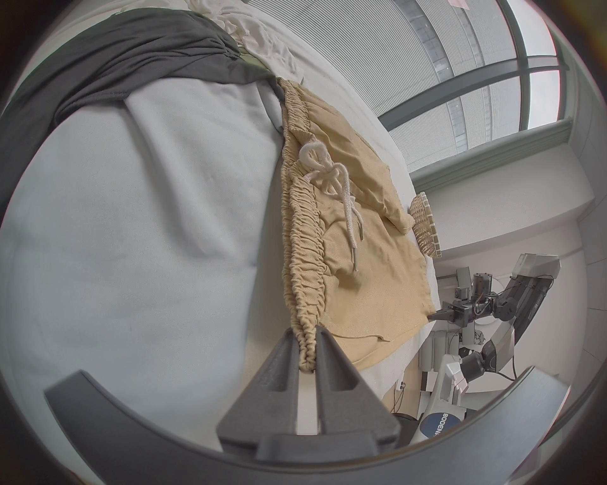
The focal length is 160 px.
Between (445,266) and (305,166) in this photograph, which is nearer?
(305,166)

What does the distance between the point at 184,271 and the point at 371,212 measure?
10.05 inches

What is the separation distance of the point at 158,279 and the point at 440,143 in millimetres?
2040

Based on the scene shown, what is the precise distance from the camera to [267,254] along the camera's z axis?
5.08 inches

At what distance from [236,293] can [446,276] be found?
2.754 m

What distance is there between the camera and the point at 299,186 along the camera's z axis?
118 millimetres

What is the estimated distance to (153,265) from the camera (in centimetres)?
6.4

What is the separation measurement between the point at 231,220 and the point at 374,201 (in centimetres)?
22.0

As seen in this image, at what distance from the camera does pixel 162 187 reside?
0.226 ft

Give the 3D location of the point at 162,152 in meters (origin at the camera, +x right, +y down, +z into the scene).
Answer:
(-0.079, -0.051, 0.066)

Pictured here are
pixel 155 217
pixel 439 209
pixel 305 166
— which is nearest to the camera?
pixel 155 217

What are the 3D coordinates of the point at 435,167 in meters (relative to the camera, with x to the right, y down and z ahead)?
(1.390, -0.797, 1.331)

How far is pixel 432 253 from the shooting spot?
1.701ft

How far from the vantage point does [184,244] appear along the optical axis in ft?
0.259

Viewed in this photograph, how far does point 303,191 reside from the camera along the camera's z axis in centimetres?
11.9

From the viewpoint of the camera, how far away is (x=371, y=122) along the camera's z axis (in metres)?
0.617

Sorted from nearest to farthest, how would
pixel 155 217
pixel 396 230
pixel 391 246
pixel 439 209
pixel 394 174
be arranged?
pixel 155 217 → pixel 391 246 → pixel 396 230 → pixel 394 174 → pixel 439 209

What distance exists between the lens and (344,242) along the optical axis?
0.440ft

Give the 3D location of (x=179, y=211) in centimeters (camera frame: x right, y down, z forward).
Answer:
(-6.9, -1.8, 7.7)

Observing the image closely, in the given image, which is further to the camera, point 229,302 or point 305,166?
point 305,166

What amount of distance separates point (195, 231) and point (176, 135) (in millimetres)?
62

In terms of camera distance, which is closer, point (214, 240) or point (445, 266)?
point (214, 240)

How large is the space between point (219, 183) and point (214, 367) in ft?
0.363
